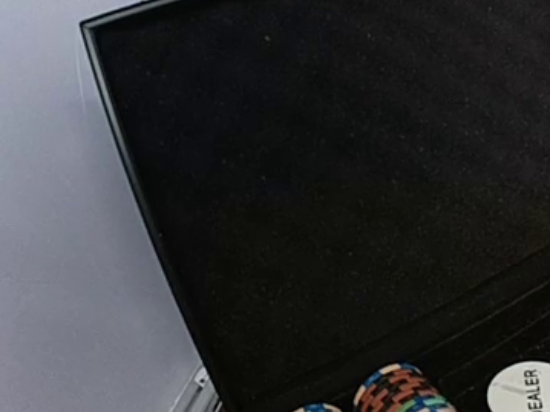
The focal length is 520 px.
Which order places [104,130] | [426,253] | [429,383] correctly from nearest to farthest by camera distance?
[429,383], [426,253], [104,130]

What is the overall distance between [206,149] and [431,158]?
120 millimetres

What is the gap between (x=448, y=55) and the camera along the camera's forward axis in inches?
10.59

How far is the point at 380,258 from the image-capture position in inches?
10.27

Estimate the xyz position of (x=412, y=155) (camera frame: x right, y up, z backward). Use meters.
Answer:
(0.073, 0.027, -0.265)

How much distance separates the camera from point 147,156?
229mm

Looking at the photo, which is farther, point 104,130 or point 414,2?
point 104,130

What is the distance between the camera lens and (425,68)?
26.6 cm

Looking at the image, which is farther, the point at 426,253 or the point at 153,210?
the point at 426,253

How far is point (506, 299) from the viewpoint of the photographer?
0.26 metres

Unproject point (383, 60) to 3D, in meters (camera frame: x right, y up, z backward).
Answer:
(0.057, 0.077, -0.259)

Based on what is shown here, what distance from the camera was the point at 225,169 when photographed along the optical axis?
24.0cm

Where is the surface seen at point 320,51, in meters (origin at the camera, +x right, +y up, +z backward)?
(0.022, 0.078, -0.250)

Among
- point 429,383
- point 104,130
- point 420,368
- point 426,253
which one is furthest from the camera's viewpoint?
point 104,130

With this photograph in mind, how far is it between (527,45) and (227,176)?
0.665 feet

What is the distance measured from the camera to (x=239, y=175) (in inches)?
9.50

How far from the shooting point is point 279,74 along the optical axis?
0.24m

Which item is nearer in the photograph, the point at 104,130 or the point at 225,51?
the point at 225,51

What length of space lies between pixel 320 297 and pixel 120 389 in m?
0.15

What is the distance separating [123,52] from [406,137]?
5.87 inches

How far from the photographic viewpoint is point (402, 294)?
26.4cm

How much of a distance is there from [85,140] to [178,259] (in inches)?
4.87

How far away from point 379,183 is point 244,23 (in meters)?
0.10
